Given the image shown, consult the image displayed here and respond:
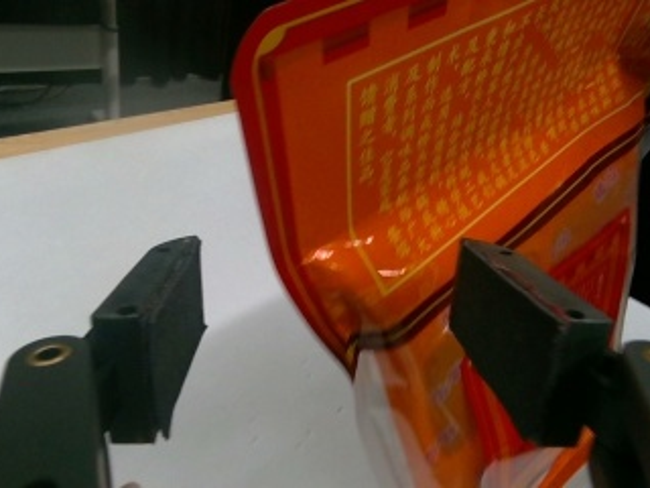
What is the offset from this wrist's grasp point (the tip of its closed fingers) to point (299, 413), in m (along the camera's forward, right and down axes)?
(0.138, -0.014, 0.090)

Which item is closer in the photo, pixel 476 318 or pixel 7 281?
pixel 476 318

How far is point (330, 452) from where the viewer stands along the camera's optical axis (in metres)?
0.240

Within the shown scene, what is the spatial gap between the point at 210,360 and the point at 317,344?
73 mm

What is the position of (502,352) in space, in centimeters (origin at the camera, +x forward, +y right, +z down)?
(8.9, 3.4, 2.1)

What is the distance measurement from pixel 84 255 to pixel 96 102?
5.537 ft

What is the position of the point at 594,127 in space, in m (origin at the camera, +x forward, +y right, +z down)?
(0.180, 0.104, -0.045)

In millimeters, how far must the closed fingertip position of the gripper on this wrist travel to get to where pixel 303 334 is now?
193

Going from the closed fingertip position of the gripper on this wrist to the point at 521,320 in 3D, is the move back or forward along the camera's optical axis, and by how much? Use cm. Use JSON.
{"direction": "back", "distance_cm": 3.0}

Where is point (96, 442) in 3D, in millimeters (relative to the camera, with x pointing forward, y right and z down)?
(48, -26, 23)

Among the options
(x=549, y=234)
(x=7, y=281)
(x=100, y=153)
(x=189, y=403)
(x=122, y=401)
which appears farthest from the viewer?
(x=100, y=153)

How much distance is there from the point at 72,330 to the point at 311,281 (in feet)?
0.635

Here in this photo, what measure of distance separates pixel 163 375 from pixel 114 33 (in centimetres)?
176.6

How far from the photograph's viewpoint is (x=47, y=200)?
328 mm

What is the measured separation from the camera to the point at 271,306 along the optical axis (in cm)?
31.1

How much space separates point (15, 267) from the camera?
27.1 centimetres

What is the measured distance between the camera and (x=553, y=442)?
0.079 meters

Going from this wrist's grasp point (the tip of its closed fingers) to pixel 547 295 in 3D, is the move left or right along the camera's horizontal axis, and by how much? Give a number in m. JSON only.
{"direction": "right", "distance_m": 0.040}

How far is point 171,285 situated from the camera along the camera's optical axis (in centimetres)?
8.0

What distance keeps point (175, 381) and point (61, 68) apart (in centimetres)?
177.7

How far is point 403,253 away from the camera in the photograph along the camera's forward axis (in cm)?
14.2

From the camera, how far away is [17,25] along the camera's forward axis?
131.6 cm

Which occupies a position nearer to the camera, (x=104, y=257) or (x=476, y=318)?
(x=476, y=318)

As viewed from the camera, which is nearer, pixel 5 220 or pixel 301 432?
pixel 301 432

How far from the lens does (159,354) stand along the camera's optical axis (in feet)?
0.238

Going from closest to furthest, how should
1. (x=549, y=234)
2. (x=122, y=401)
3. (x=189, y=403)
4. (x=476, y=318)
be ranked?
(x=122, y=401), (x=476, y=318), (x=549, y=234), (x=189, y=403)
